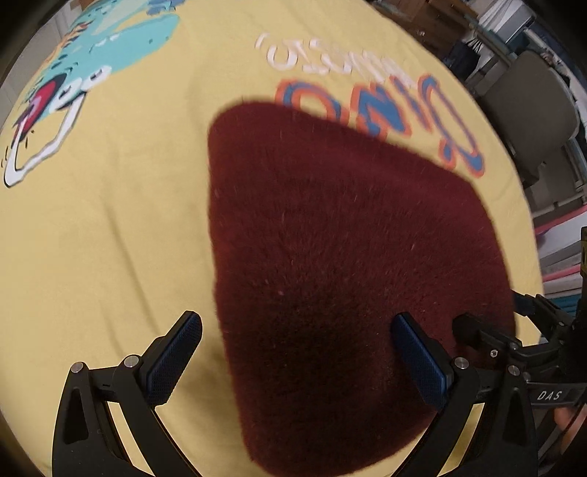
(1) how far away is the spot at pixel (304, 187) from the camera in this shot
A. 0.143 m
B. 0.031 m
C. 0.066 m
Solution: A.
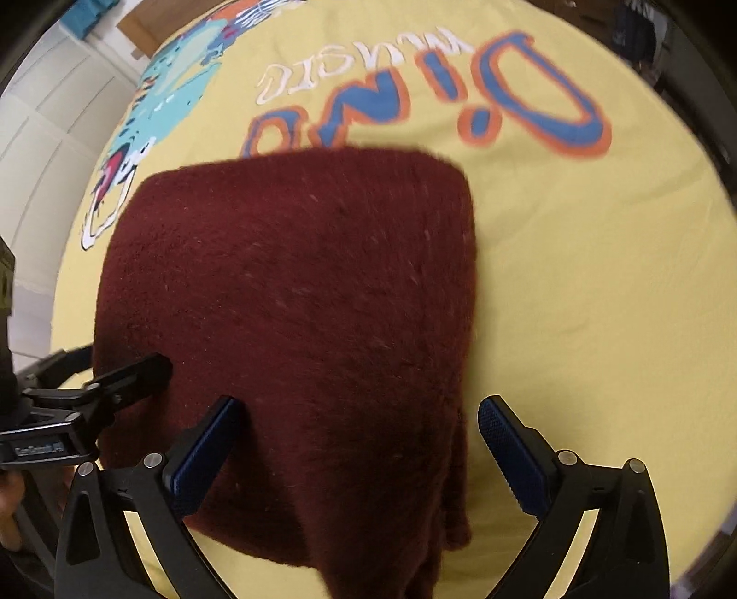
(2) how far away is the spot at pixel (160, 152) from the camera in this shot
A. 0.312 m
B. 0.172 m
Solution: A.
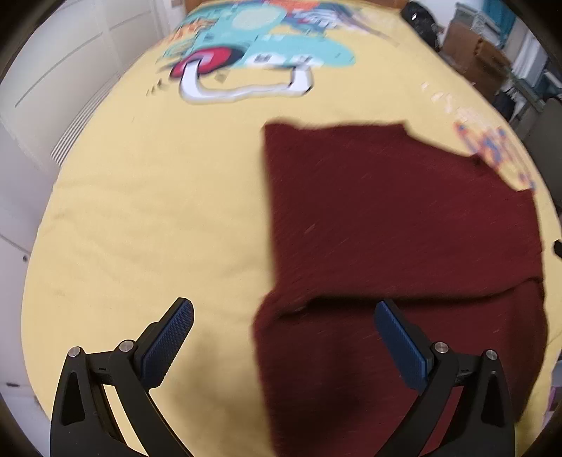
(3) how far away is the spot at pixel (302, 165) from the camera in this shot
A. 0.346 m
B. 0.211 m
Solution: B.
